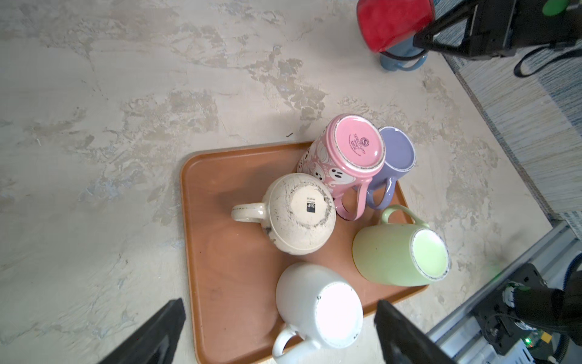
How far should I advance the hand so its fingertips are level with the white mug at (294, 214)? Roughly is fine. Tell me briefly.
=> It's 130 millimeters.
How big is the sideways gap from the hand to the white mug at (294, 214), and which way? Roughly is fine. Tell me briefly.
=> Close to 19 millimeters right.
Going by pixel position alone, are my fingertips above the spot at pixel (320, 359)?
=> Yes.
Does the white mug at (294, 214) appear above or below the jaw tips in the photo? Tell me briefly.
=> In the photo, the white mug at (294, 214) is above the jaw tips.
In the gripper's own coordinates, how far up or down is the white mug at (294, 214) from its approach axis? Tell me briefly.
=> Move the gripper 55 millimeters down.
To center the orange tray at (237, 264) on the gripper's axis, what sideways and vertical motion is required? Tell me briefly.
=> The gripper should go 56 millimeters left and 144 millimeters down.
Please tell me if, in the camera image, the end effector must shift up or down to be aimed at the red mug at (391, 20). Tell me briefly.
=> The answer is up.
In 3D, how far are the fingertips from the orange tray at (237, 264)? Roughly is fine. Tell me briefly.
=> About 210 millimeters.
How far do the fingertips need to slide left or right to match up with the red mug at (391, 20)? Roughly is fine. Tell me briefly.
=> Close to 162 millimeters right.
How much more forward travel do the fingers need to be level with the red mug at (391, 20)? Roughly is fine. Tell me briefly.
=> 282 millimeters or so.
